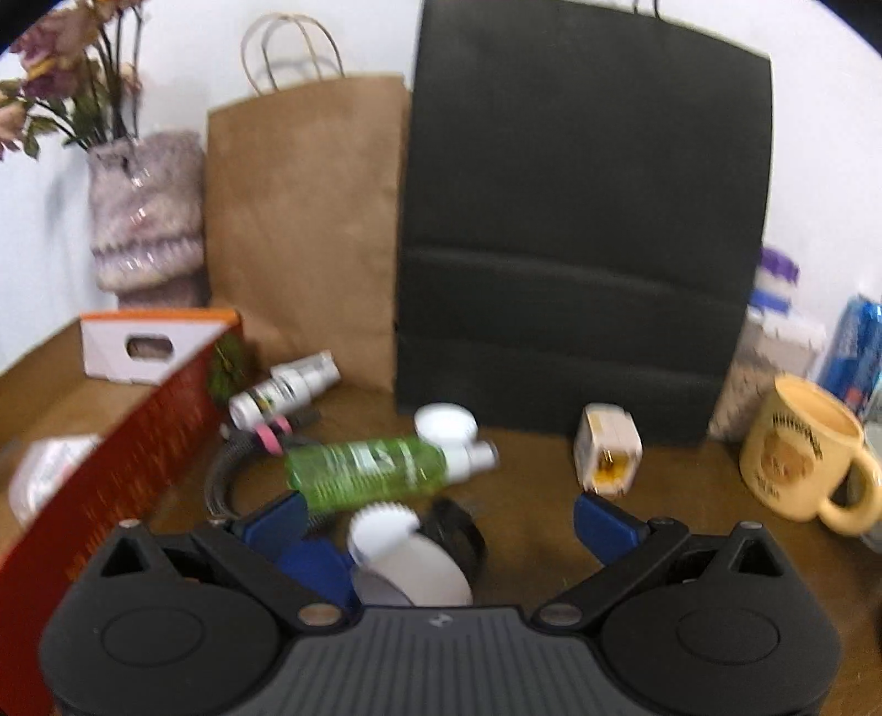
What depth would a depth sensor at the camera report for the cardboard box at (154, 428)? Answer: 20 centimetres
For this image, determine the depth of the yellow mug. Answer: 22 centimetres
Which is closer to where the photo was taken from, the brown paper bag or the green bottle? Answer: the green bottle
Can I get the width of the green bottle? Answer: 3 centimetres
